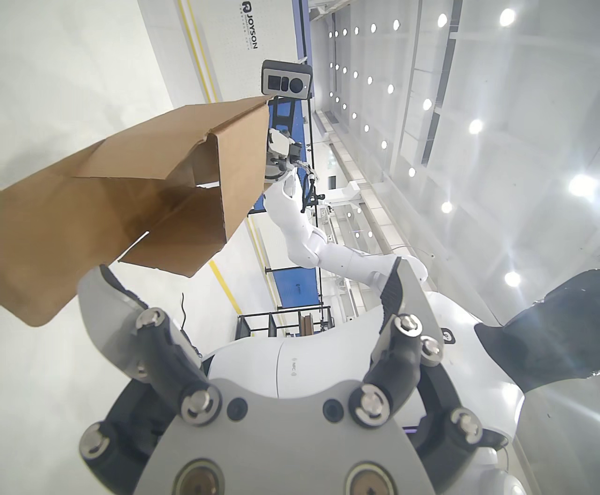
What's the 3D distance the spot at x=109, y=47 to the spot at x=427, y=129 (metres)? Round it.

6.1

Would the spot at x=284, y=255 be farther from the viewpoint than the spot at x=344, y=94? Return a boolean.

False

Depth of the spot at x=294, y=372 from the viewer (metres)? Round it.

0.5

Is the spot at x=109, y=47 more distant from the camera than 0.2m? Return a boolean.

True

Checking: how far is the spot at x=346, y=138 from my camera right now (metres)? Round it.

7.2

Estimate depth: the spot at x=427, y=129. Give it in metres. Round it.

4.8

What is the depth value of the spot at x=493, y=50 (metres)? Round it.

3.2

